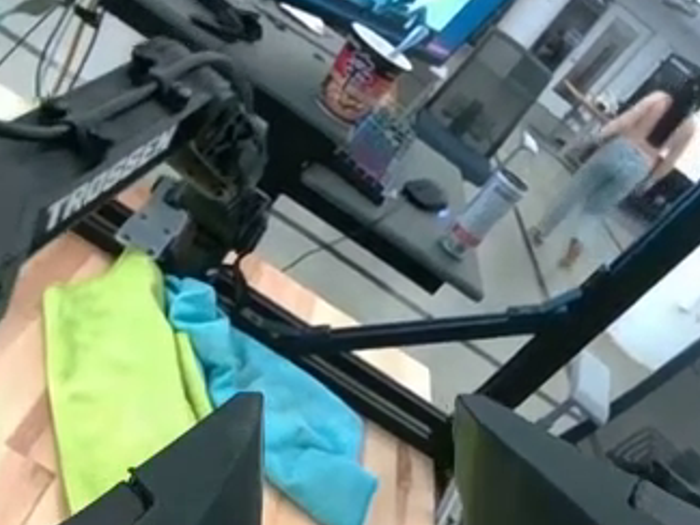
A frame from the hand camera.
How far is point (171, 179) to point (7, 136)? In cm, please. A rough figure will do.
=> 62
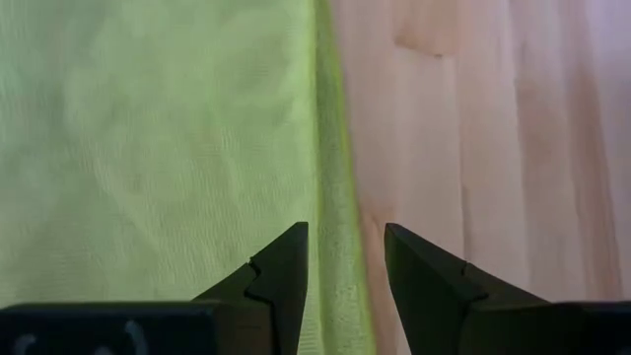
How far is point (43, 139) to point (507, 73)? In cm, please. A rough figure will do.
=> 25
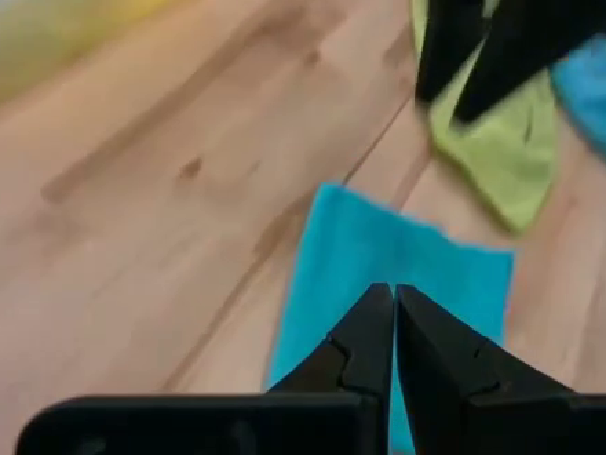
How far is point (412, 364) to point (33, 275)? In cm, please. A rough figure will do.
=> 22
